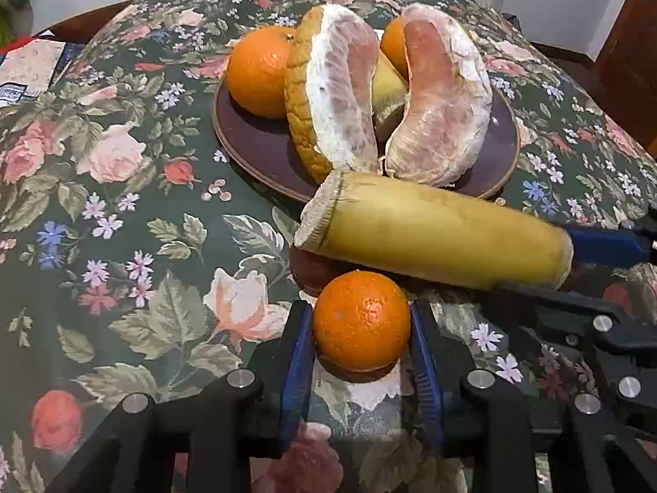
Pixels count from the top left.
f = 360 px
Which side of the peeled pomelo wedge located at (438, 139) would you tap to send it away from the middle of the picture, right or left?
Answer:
Left.
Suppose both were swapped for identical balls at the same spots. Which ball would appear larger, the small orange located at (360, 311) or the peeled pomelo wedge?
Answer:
The small orange.
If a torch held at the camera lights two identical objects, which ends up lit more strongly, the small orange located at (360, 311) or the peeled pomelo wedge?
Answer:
The small orange.
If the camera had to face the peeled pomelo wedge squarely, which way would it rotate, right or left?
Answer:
Right.
